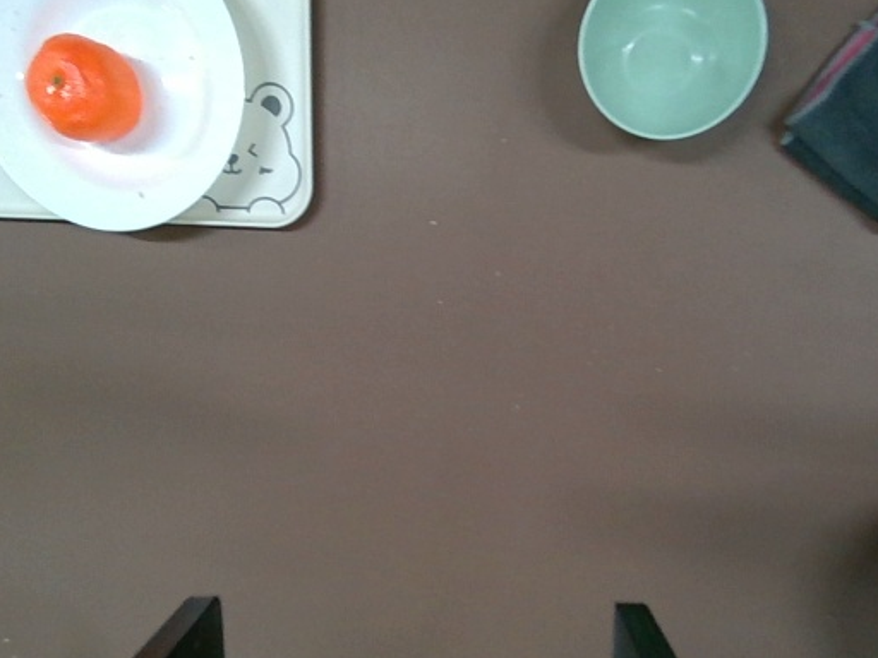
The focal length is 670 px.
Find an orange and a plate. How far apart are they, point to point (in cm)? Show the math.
Orange: pixel (83, 89), depth ≈ 47.9 cm
Plate: pixel (160, 12), depth ≈ 51.9 cm
Gap in the image plane ≈ 8.7 cm
Depth gap = 51.9 - 47.9 = 4.0 cm
Straight-line distance = √(gap in the image plane² + depth gap²) = √(8.7² + 4.0²) = 9.6 cm
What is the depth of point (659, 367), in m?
0.53
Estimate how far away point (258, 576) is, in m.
0.62
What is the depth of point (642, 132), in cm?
45.2
